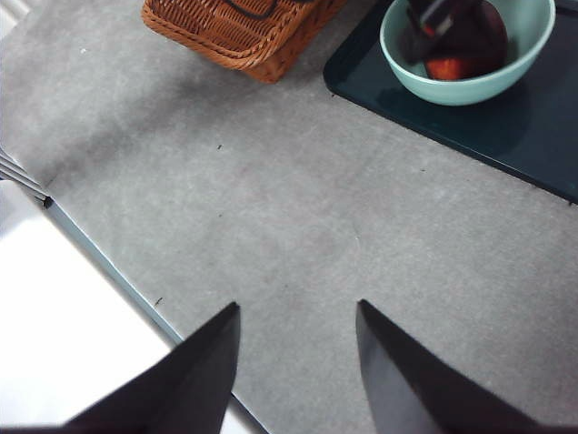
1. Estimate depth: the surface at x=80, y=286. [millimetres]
398 millimetres, roughly.
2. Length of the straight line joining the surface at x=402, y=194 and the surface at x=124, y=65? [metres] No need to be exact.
I'd say 0.39 metres.
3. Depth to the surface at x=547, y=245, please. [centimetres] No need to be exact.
I'd estimate 28 centimetres.
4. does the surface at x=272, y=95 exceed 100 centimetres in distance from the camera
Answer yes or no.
No
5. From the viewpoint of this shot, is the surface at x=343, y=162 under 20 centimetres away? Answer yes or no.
No
